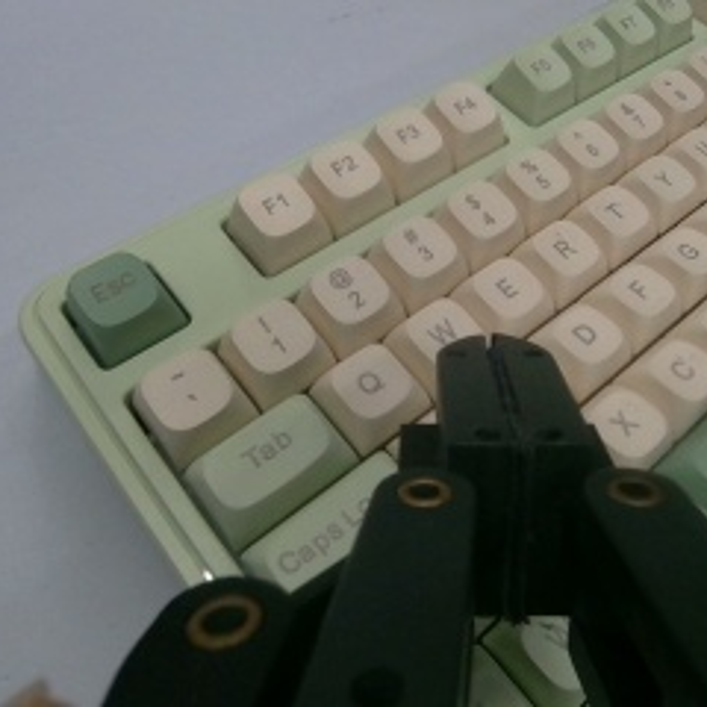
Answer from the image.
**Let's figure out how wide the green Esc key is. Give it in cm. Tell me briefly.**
Something like 1.9 centimetres.

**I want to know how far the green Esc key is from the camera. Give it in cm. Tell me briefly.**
About 12.4 centimetres.

